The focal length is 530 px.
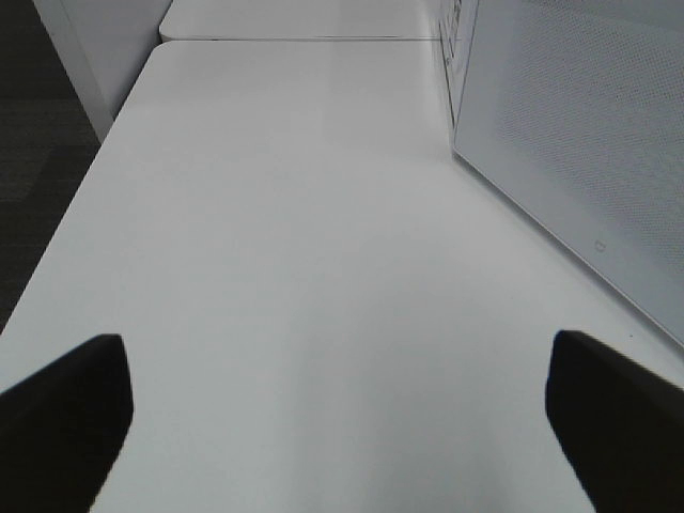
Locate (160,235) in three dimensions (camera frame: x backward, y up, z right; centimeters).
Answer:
(-47.6, -0.2, -16.1)

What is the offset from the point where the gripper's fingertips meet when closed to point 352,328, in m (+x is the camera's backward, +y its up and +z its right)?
(-0.284, -0.042, 0.009)

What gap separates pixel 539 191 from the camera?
1.442ft

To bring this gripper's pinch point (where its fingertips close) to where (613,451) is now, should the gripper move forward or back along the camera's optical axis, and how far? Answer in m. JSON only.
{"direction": "back", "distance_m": 0.023}

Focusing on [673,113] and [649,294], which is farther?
[649,294]

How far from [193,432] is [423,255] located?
22.5 cm

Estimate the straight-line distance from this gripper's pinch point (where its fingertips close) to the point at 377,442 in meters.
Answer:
0.251

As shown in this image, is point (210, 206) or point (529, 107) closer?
point (529, 107)

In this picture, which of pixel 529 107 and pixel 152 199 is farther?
pixel 152 199

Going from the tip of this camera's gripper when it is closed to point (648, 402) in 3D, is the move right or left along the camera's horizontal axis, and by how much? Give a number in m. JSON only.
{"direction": "right", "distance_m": 0.051}

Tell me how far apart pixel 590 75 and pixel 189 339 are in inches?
13.32

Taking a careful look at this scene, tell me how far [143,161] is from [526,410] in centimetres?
42.4

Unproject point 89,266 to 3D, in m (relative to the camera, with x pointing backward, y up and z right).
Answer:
(-0.455, -0.029, -0.214)

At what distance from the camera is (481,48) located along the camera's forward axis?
17.04 inches

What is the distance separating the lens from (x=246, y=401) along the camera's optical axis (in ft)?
1.210

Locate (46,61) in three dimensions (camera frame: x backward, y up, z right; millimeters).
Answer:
(-2155, 695, -1188)

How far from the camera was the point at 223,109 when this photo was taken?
602 mm

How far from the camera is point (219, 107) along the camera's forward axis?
60.5 cm

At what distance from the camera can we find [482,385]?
372 mm

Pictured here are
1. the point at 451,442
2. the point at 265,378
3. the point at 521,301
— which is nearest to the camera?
the point at 451,442

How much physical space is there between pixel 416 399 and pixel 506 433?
0.061 m

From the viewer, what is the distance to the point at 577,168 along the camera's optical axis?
391 millimetres

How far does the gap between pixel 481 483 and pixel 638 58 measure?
0.273 metres

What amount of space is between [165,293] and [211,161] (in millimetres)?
165

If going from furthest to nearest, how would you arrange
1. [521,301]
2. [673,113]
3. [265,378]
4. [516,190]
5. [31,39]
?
[31,39] → [516,190] → [521,301] → [265,378] → [673,113]

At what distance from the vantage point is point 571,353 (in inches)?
4.37

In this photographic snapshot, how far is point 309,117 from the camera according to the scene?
586 mm
